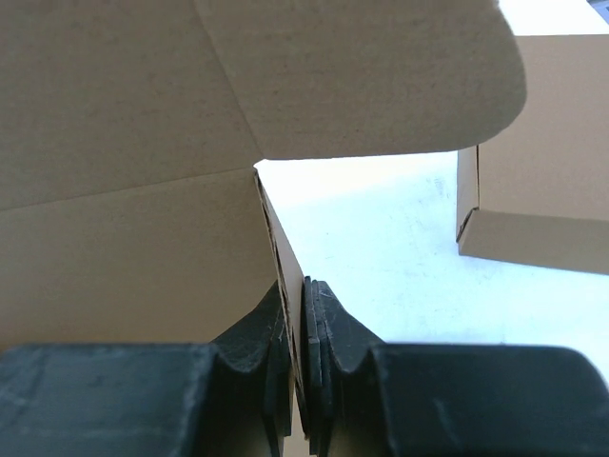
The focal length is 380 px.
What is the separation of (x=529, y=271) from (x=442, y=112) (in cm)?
27.2

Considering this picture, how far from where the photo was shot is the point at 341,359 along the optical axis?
69 mm

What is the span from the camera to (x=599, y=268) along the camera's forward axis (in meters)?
0.281

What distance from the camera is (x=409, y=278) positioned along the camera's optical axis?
0.312 meters

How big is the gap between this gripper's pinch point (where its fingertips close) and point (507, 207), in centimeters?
18.5

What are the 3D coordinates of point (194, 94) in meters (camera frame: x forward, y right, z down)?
(0.083, -0.024, -0.030)

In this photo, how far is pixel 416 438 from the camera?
1.10 inches

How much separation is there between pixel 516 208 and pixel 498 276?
69mm

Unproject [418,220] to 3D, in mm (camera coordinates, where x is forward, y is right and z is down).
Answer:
(335, 103, -6)

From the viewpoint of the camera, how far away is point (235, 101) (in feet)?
0.274

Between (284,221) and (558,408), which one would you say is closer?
(558,408)

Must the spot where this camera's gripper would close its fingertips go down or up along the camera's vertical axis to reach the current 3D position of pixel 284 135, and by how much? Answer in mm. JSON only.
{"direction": "up", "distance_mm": 41}

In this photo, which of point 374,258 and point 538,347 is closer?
point 538,347

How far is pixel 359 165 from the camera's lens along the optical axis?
37.2 centimetres

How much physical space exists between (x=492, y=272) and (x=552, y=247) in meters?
0.047

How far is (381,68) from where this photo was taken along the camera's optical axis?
0.072m

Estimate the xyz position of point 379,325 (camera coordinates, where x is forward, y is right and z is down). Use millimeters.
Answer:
(300, 61, 78)

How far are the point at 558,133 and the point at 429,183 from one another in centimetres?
10.6

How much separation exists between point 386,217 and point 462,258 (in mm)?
73

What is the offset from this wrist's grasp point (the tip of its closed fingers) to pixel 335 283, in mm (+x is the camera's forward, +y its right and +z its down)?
(173, 31, 29)

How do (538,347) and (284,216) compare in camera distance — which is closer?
(538,347)

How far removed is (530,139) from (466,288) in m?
0.123

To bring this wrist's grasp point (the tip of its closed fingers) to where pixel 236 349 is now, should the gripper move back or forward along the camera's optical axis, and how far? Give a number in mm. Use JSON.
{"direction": "back", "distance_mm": 72}

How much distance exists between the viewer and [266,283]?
6.01 inches

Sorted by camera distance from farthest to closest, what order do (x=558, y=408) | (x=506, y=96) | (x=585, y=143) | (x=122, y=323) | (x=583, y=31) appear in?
(x=583, y=31)
(x=585, y=143)
(x=122, y=323)
(x=506, y=96)
(x=558, y=408)

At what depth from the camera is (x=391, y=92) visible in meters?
0.076

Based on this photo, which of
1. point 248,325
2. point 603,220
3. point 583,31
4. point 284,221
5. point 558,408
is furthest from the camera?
point 583,31
